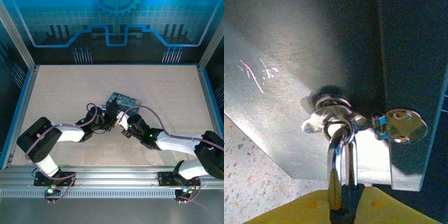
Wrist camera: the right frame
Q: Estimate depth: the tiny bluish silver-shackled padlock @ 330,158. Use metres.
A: roughly 0.085 metres
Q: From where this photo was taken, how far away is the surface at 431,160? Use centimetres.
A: roughly 64.8 centimetres
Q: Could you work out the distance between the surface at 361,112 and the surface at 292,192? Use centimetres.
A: roughly 19.0 centimetres
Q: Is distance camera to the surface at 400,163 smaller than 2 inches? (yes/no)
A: no
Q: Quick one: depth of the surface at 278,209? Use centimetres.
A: roughly 7.6 centimetres
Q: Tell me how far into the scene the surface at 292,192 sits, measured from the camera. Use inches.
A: roughly 10.0 inches
